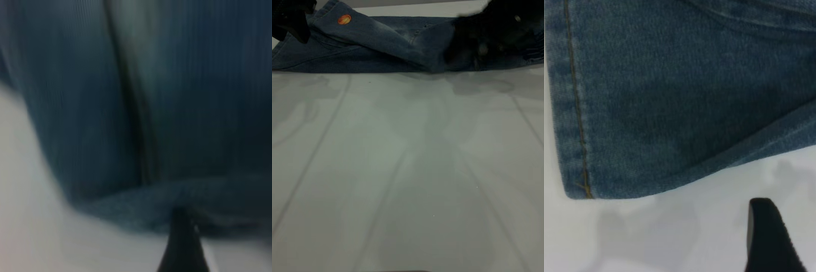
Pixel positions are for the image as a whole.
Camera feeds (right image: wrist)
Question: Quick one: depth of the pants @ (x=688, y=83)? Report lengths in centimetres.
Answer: Looks like 17.5 centimetres.

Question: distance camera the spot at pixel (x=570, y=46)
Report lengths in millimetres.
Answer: Approximately 182 millimetres.

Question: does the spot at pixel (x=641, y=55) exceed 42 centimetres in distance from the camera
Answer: no

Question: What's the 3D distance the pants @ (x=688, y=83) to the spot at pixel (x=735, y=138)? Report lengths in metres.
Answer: I'd say 0.034 metres.

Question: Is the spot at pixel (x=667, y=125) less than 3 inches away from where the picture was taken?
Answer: no

